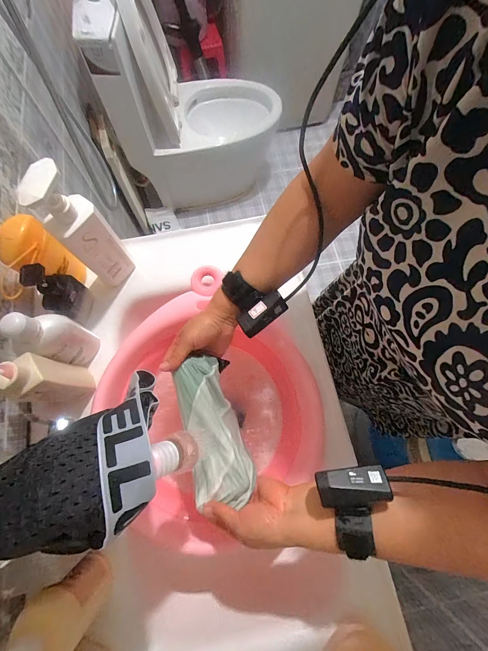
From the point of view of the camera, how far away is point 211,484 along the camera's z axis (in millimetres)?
382

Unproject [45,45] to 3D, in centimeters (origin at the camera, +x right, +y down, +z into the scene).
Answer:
(-51.9, -73.1, 70.7)

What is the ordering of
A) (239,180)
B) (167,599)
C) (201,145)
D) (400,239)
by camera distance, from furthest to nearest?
(239,180)
(201,145)
(167,599)
(400,239)

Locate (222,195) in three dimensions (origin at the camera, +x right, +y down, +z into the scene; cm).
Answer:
(-11.9, -70.0, 151.5)

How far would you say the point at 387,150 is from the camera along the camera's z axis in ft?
0.78

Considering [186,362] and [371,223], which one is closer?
[371,223]

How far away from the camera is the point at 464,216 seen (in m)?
0.21

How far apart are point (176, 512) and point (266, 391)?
0.25 m

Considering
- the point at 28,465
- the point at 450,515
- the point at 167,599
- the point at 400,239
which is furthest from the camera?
the point at 167,599

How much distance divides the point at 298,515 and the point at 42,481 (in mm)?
268

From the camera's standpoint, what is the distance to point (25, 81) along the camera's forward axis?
1.974ft

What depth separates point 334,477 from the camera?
0.30 meters

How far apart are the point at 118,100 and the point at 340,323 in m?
1.04

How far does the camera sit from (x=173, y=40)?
4.218ft

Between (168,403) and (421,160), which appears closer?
(421,160)

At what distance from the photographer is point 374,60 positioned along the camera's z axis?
20.9 cm

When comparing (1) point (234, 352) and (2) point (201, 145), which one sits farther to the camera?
(2) point (201, 145)

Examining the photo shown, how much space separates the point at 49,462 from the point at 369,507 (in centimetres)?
29.8

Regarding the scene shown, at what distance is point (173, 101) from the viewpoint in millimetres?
1123

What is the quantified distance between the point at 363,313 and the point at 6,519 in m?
0.47

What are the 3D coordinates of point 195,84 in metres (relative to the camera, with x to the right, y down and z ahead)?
(-0.209, -1.019, 1.171)

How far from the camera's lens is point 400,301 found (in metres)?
0.27

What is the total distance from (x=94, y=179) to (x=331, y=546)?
109.5 centimetres
